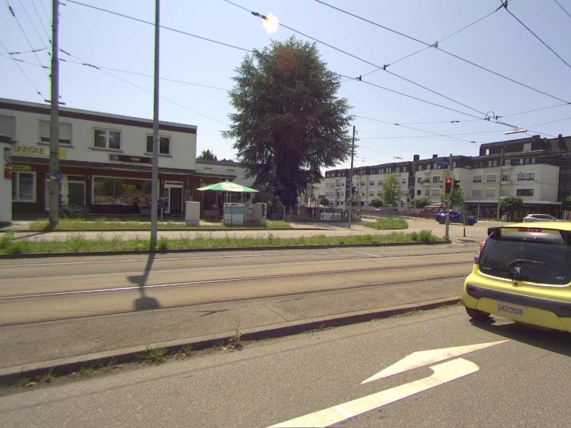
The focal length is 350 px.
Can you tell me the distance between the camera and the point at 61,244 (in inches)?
379

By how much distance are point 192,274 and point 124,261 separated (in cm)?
230

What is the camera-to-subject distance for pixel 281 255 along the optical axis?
398 inches

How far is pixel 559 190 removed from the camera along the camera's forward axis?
202 ft

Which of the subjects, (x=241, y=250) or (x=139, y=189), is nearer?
(x=241, y=250)

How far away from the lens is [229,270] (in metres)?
7.84

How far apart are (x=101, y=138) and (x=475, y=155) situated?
6803 centimetres

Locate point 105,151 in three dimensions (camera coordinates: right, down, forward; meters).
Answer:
(-12.31, -4.11, 25.03)

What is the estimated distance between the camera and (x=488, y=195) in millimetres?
67203

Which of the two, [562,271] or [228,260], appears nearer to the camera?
[562,271]

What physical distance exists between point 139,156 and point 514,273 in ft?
84.5

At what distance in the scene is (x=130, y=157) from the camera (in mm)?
25584

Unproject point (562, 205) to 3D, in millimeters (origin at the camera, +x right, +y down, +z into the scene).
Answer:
(47076, -1376, 56592)

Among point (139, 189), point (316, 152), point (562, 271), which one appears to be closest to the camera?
point (562, 271)

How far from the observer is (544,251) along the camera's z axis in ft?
13.4

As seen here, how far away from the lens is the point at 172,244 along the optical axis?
414 inches

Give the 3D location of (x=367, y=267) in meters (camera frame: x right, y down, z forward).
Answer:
(2.04, 1.29, 8.61)

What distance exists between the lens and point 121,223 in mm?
19847

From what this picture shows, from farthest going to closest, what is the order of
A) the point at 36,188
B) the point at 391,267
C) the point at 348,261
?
the point at 36,188 > the point at 348,261 > the point at 391,267

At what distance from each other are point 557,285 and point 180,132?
87.5ft

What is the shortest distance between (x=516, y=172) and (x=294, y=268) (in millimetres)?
70103

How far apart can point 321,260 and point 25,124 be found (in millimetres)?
22690
